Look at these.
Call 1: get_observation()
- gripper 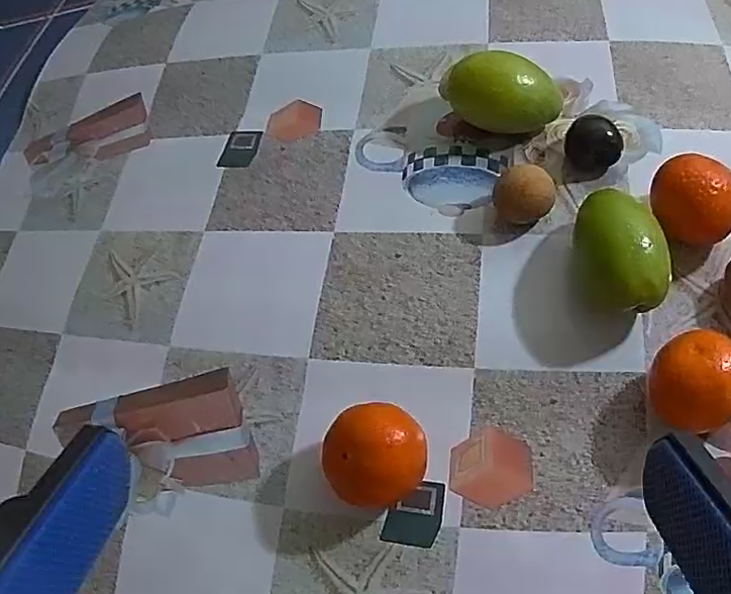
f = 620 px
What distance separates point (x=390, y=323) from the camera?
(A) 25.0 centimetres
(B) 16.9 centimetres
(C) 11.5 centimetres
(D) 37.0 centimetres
A
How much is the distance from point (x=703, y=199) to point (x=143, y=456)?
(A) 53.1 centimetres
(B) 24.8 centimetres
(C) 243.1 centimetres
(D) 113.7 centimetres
B
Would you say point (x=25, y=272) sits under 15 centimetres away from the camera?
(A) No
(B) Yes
A
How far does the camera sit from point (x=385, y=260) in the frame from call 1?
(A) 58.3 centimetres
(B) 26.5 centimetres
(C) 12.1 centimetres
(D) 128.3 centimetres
B
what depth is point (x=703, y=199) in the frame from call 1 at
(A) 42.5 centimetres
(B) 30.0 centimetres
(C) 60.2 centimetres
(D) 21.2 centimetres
D
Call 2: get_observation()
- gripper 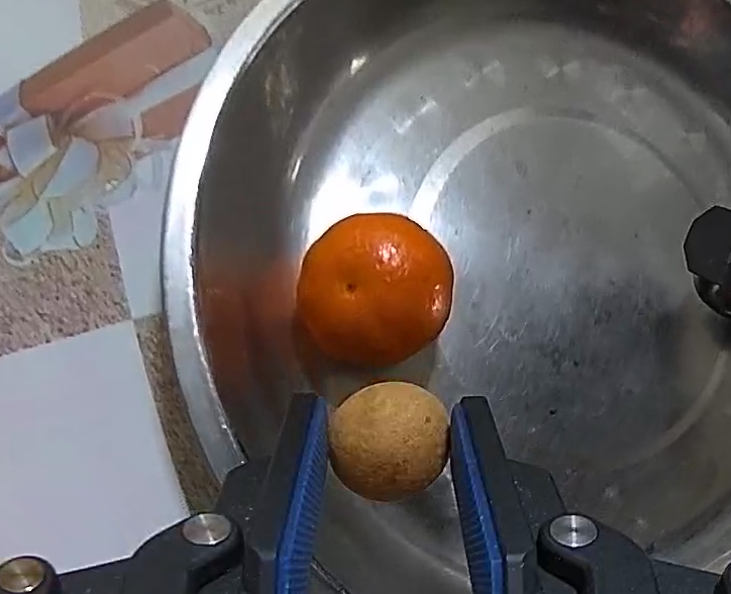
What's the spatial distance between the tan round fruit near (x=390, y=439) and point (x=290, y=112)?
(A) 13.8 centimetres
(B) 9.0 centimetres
B
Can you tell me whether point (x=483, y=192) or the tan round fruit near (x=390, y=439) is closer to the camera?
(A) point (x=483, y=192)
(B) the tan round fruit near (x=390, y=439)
B
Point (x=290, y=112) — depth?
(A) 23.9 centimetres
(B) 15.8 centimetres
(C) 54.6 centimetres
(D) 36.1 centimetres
B
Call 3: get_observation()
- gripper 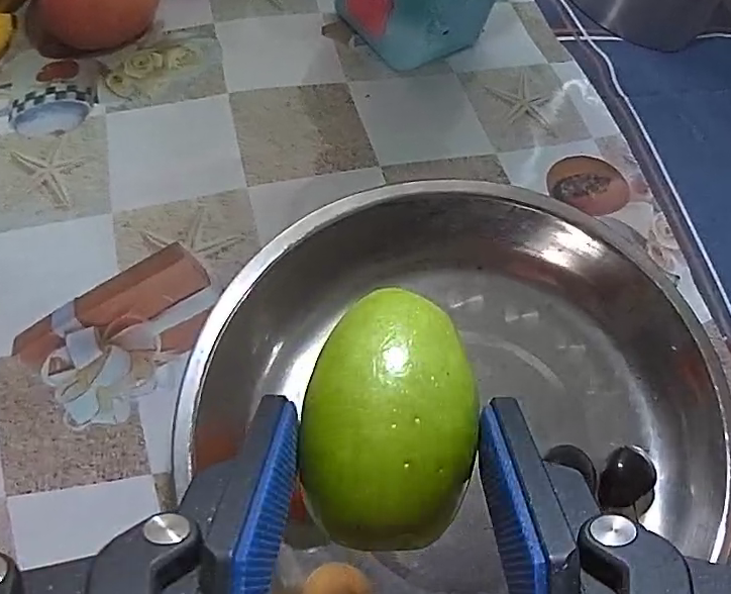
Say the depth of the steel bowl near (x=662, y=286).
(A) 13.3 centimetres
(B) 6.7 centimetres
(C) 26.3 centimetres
C
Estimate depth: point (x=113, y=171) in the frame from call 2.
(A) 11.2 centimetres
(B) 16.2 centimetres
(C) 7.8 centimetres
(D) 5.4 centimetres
B
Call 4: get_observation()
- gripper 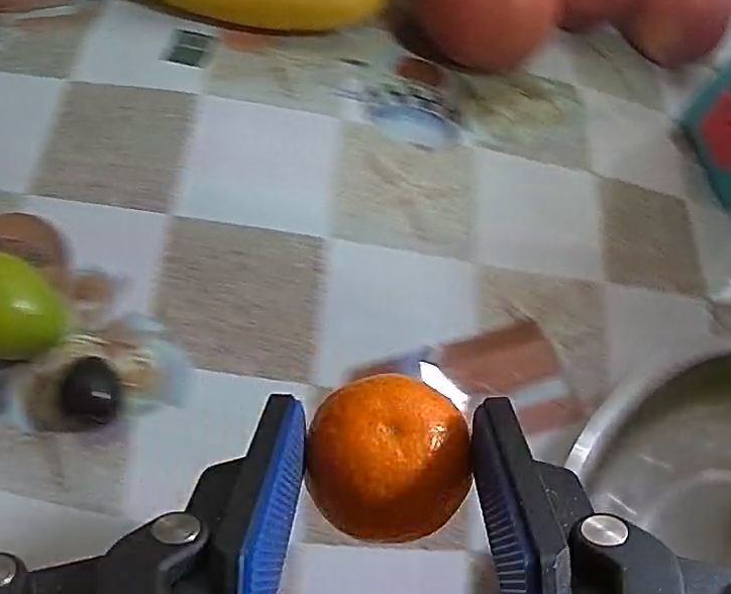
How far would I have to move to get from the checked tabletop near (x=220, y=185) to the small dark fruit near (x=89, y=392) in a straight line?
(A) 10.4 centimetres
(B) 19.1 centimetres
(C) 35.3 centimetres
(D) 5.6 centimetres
A
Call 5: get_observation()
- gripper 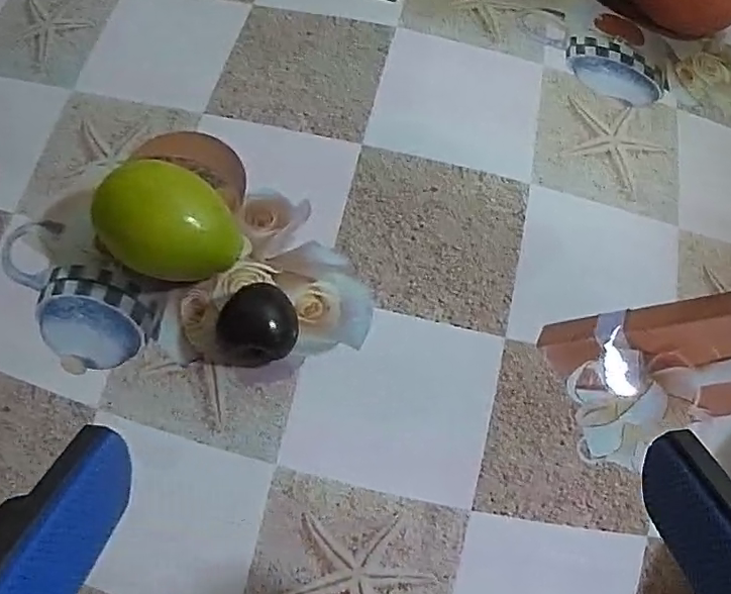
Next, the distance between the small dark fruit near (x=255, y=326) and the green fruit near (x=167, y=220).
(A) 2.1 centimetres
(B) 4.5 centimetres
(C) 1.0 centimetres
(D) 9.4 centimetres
B
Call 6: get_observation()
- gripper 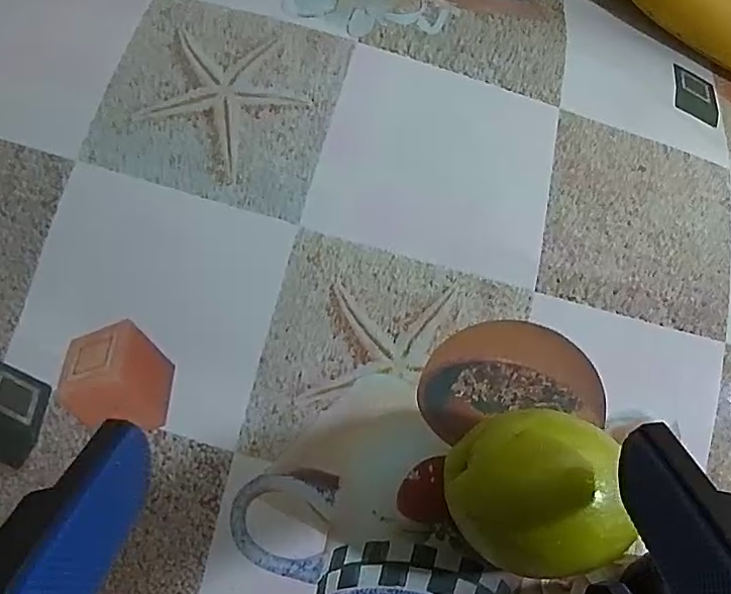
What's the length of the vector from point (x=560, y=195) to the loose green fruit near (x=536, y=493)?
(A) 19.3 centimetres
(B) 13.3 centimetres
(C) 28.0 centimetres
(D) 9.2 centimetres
D
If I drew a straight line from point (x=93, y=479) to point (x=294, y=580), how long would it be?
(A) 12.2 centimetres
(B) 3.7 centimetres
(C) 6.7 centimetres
C
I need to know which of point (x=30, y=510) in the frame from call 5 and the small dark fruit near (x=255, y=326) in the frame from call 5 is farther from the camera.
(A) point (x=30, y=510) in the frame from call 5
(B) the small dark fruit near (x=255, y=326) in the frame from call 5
B
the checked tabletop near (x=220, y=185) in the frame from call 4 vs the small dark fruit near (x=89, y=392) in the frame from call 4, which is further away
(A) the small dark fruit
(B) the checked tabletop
B
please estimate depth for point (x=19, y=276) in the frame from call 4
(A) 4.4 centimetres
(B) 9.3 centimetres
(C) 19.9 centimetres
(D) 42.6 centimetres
C
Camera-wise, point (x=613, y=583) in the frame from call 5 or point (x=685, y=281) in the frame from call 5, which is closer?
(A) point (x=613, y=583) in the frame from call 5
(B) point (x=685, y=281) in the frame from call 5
A
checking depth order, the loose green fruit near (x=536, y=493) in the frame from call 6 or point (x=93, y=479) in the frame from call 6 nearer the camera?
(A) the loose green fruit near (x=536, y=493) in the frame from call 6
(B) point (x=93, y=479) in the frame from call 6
B
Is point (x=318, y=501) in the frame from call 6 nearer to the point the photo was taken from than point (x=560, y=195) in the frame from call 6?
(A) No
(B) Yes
B
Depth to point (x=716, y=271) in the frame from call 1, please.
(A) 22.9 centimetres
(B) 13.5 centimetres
A
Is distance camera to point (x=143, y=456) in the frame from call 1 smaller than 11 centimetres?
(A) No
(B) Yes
A
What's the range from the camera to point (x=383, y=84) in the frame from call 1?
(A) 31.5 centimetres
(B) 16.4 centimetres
A
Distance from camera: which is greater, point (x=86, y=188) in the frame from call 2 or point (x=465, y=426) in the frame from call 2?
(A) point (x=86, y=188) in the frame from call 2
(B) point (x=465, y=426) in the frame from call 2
A
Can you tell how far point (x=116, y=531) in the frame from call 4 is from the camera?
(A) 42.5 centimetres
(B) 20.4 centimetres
B
